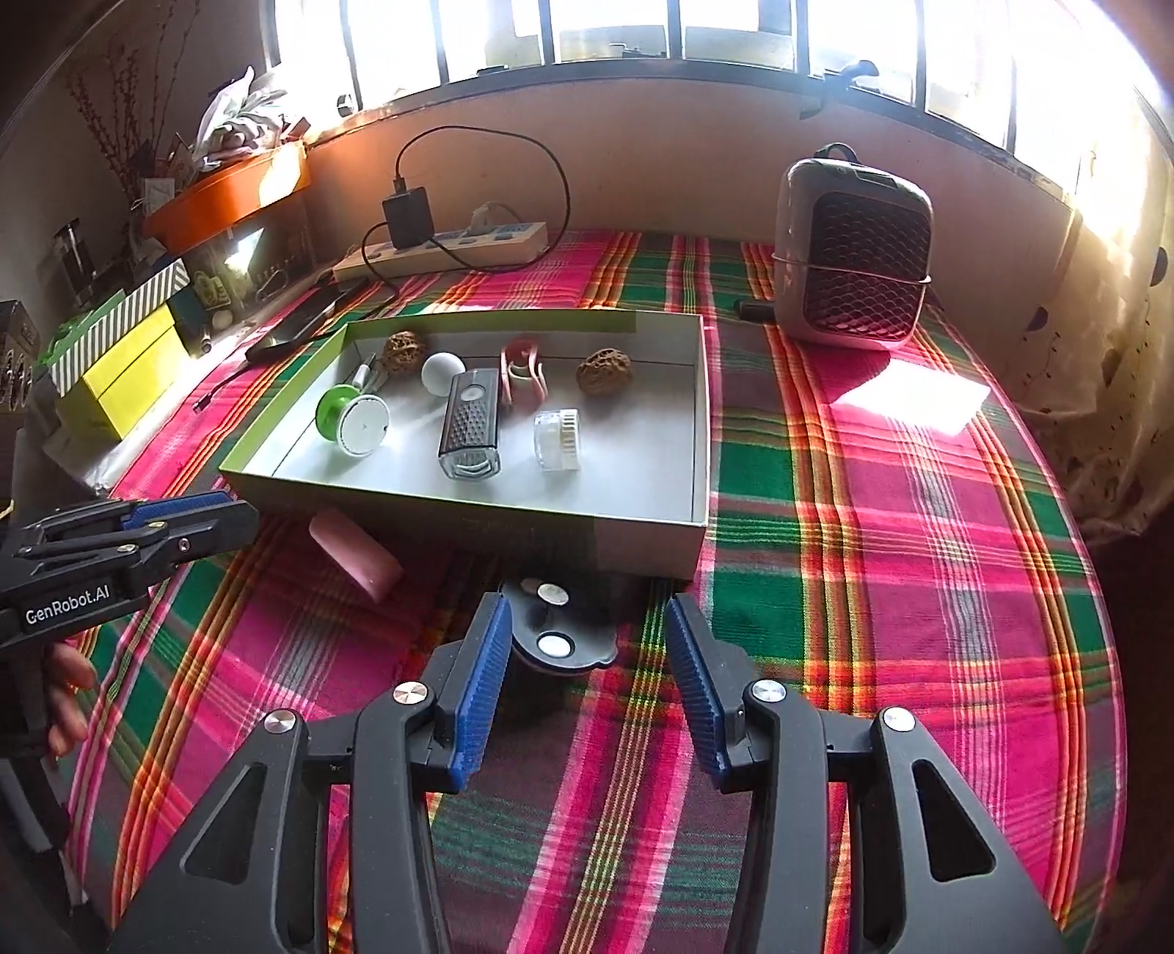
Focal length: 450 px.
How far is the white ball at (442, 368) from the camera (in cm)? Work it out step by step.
True size: about 2.6 cm
Edges: (428, 391), (453, 353)
Apparent size = sqrt((453 - 428)^2 + (391 - 353)^2) = 45 px
Depth = focal length * true size / apparent size = 450 * 2.6 / 45 = 26.0 cm
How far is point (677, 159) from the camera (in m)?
0.391
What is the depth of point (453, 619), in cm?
16.5
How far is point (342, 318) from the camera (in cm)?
37.6
